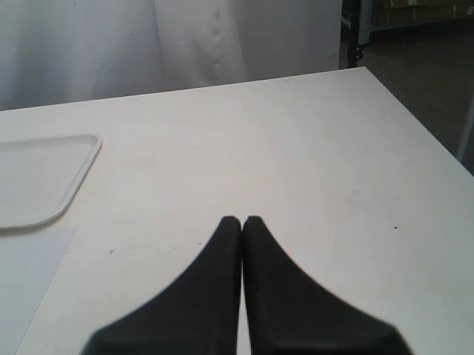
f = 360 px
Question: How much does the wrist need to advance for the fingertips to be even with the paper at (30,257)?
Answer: 0.211 m

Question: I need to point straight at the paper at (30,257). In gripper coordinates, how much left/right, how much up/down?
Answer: 0.203 m left; 0.143 m down

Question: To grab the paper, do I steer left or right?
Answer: left

